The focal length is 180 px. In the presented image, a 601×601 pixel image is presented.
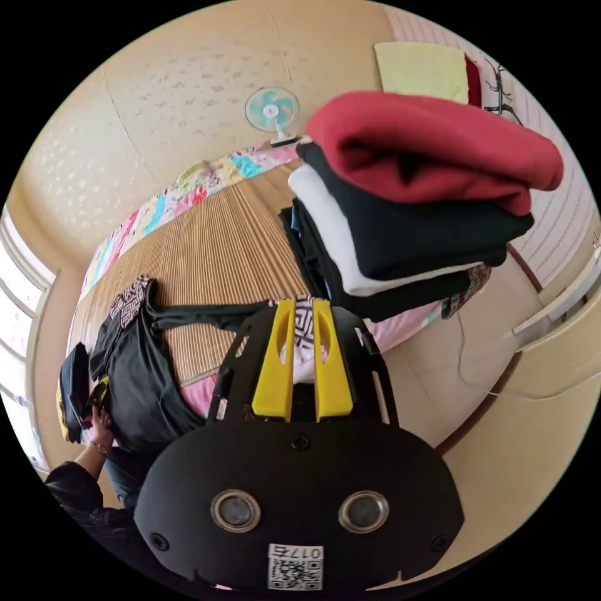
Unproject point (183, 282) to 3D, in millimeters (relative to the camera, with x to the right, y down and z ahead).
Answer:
(-327, -72, 426)

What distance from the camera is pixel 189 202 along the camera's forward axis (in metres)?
0.699

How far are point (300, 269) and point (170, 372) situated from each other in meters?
0.357

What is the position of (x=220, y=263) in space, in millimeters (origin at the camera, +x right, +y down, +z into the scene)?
(-210, -116, 426)

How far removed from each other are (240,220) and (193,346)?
0.395 m

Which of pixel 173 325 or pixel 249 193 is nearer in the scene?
pixel 173 325

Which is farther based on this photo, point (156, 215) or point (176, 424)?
point (156, 215)

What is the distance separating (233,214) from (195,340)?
43.3 cm

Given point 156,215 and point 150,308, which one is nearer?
point 150,308

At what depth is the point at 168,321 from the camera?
1.189ft

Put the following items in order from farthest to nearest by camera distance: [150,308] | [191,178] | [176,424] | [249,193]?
1. [191,178]
2. [249,193]
3. [150,308]
4. [176,424]

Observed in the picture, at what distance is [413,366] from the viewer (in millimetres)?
763

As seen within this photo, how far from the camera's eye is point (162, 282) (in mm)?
452

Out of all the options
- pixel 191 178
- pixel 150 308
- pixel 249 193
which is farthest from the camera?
pixel 191 178

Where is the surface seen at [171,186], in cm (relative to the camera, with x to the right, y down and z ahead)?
(-100.8, -95.0, 95.4)

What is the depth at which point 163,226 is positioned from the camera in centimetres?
64.2

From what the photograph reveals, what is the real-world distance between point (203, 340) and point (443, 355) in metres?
1.080

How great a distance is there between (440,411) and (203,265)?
121.3 centimetres

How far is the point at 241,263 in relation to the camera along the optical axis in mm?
410

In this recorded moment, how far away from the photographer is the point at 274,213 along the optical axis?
47.8cm

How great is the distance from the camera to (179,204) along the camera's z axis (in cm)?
73.2

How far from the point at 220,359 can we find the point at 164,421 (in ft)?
0.703

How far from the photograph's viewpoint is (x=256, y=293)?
364 mm
